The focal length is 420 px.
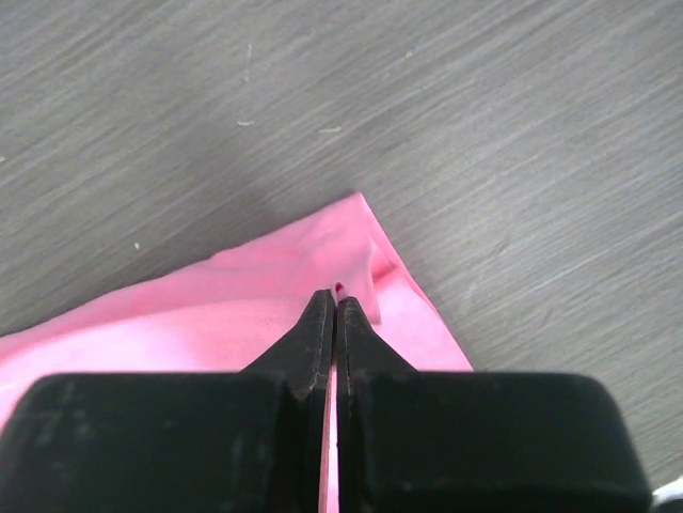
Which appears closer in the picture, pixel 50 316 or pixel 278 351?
pixel 278 351

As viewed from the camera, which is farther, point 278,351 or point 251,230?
point 251,230

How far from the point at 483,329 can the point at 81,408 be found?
0.241 m

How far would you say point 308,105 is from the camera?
23.4 centimetres

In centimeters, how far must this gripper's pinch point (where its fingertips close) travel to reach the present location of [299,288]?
9.1

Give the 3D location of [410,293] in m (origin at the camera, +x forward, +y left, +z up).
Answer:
(0.241, -0.039, -0.021)

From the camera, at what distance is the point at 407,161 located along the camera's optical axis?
0.237 m

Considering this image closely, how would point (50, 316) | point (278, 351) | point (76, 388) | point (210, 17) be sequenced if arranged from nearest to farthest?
1. point (76, 388)
2. point (278, 351)
3. point (210, 17)
4. point (50, 316)

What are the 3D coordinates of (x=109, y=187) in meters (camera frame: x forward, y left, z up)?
(0.241, 0.136, 0.040)

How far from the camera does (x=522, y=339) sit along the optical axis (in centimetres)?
24.8

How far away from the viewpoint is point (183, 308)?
237 millimetres

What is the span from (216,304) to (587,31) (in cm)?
25.5

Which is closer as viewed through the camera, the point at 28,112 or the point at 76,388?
the point at 76,388

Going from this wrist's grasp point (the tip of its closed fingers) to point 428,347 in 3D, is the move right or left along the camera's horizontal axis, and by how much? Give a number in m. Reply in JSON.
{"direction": "right", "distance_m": 0.052}

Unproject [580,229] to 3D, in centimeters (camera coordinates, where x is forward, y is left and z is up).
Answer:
(24.0, -13.7, 1.5)

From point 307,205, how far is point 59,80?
0.515 ft

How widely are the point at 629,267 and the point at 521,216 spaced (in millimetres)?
71

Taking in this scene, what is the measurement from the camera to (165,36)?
0.230 meters

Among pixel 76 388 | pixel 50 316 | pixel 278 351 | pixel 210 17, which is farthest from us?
pixel 50 316

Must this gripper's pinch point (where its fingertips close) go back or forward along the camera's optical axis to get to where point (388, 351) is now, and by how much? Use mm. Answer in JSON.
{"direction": "back", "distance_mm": 57}

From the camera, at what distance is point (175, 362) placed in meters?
0.239

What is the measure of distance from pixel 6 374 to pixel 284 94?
0.765 feet

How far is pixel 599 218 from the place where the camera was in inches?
9.41

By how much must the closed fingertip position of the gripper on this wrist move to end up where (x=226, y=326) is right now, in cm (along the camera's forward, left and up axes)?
(9.0, 6.4, -2.2)

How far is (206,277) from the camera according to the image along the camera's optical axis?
241 millimetres

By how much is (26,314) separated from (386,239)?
22.2 cm

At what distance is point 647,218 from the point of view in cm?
23.9
